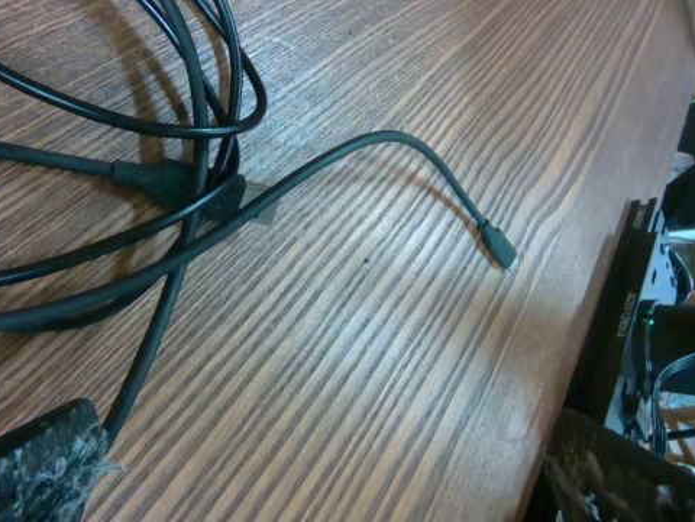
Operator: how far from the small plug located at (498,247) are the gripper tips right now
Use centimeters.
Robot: 19.5 centimetres
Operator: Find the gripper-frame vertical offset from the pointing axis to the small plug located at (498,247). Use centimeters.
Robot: 3.6 centimetres down
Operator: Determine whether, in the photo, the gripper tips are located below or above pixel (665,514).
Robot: above
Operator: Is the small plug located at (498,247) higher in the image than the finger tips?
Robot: yes
